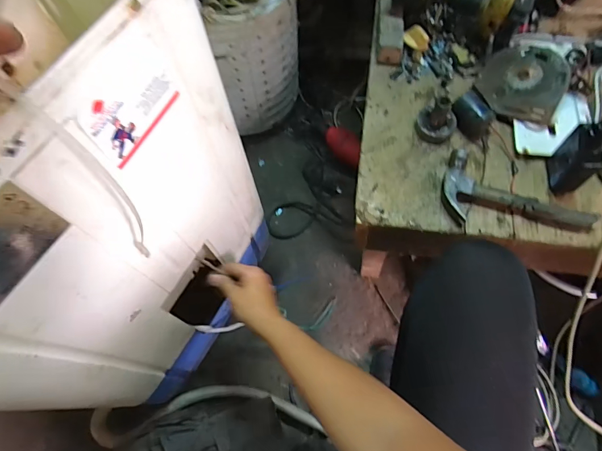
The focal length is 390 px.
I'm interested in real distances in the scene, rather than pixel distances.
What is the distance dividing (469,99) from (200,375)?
0.713 metres

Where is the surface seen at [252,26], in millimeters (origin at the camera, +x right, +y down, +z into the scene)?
(-85, -354, 692)

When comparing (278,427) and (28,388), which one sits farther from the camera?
(278,427)

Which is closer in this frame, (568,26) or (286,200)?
(568,26)

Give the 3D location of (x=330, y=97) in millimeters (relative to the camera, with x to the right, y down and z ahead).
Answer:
(80, -334, 1005)

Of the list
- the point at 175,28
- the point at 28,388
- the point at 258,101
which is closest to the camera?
the point at 175,28

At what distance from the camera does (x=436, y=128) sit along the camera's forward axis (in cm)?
56.8

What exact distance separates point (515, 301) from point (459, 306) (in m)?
0.062

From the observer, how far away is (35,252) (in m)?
0.298

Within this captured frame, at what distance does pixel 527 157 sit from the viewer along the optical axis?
0.554 metres

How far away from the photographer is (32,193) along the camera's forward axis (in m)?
0.274

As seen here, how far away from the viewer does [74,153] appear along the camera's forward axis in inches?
11.31

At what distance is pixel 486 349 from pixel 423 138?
1.033 ft

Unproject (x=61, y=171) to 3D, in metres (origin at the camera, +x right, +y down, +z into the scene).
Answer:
(-0.171, -0.039, 0.286)

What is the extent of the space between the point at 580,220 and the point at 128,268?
560 millimetres

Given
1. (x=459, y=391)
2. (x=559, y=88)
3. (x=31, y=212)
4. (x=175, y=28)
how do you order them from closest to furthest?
(x=31, y=212) < (x=175, y=28) < (x=459, y=391) < (x=559, y=88)

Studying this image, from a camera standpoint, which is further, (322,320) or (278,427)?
(322,320)

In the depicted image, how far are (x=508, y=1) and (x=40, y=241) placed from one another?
677 mm

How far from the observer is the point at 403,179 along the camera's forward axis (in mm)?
563

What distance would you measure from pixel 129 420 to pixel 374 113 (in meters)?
0.703

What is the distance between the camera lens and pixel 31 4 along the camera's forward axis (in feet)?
1.134

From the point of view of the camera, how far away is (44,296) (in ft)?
1.075

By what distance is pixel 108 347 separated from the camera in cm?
44.7
